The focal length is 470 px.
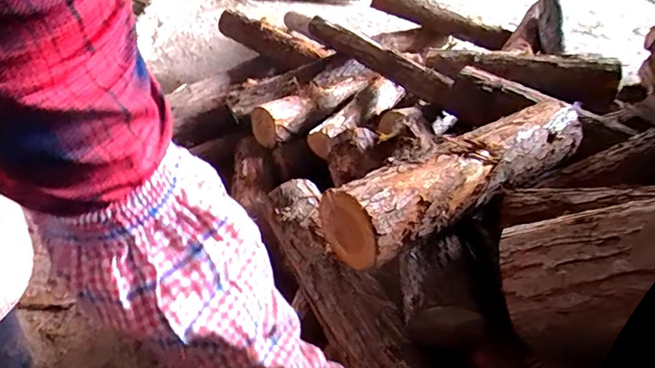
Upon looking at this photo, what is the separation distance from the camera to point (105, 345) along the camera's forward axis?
0.90 metres

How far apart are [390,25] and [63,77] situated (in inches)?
77.44

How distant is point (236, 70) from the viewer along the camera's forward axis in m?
1.62

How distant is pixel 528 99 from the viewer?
0.96m

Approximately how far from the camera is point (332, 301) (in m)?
0.70

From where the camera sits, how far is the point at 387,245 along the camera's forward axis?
570 millimetres

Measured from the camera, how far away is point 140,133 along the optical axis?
0.743 ft

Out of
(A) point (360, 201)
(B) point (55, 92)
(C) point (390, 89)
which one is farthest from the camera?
(C) point (390, 89)

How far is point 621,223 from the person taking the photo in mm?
464

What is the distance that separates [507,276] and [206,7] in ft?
6.47

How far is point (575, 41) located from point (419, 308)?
191.8cm

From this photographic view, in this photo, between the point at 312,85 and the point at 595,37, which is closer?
the point at 312,85

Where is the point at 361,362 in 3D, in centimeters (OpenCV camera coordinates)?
(4.5, 23.6, 62.1)

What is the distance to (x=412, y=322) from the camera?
0.64m

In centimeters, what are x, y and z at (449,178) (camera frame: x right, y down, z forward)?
(16.7, -0.7, 64.2)

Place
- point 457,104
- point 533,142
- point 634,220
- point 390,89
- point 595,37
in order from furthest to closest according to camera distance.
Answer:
point 595,37, point 390,89, point 457,104, point 533,142, point 634,220

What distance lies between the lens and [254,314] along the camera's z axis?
317mm

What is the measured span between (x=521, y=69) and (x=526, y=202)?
2.752ft

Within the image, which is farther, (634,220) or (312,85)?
(312,85)

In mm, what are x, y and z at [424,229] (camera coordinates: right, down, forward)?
(126, 59, 616)

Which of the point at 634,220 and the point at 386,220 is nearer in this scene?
the point at 634,220

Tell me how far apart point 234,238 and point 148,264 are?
0.05 metres

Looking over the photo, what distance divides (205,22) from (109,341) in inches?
60.62
